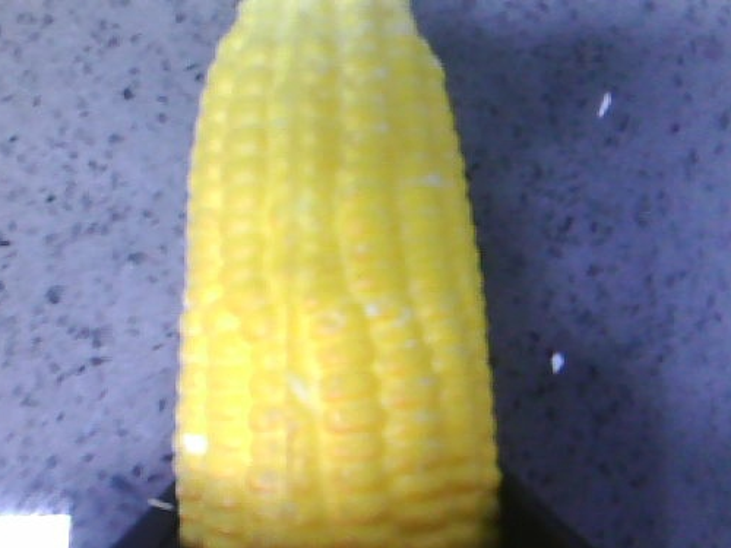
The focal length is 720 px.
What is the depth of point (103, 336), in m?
0.139
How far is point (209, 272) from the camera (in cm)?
9.2
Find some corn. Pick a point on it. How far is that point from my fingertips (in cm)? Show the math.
Where the fingertips would meet: pixel (348, 531), depth: about 11.7 cm
Corn: pixel (336, 456), depth: about 8.3 cm
Ahead = object depth - fingertip depth = 8.3 - 11.7 = -3.4 cm
Right of the fingertips: about -0.2 cm
Down from the fingertips: about -1.8 cm
Total distance = sqrt(ahead^2 + right^2 + down^2) = sqrt((-3.4)^2 + (-0.2)^2 + (-1.8)^2) = 3.9 cm
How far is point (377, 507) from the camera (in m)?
0.083
